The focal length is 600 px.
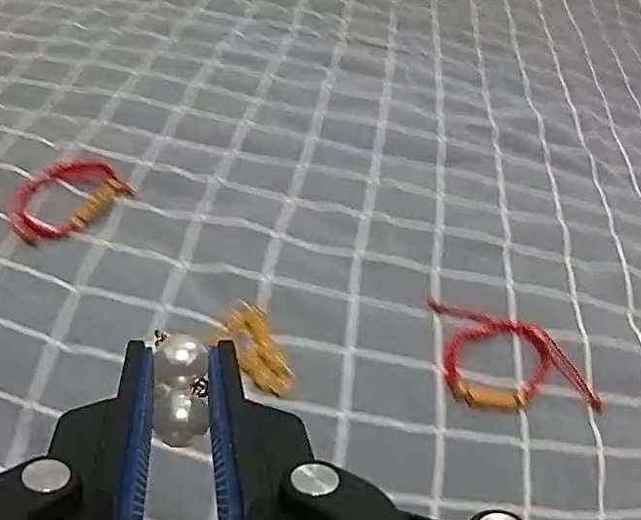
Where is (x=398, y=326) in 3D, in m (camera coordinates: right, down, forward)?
(0.043, 0.036, 0.328)

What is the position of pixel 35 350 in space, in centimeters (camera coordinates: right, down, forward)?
(-13.9, 4.8, 27.4)

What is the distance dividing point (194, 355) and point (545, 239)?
343 mm

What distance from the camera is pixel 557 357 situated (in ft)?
1.08

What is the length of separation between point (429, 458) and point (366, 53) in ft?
1.29

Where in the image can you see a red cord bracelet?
[68, 199]

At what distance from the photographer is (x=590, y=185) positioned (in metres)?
0.47

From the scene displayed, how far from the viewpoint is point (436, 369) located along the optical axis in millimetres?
313

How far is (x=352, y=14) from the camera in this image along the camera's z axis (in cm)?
59.9

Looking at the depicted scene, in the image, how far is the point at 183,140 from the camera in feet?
1.33

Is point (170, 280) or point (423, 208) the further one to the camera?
point (423, 208)

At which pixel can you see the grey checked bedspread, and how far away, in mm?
(366, 48), 554 mm

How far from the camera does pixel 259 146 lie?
418mm

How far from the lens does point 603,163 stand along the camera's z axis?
0.50m

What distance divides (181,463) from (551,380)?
8.10 inches

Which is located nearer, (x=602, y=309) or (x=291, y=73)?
(x=602, y=309)

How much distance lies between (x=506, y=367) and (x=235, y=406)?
0.26 metres

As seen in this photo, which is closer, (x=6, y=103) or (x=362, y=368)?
(x=362, y=368)

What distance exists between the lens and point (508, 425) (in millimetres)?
299
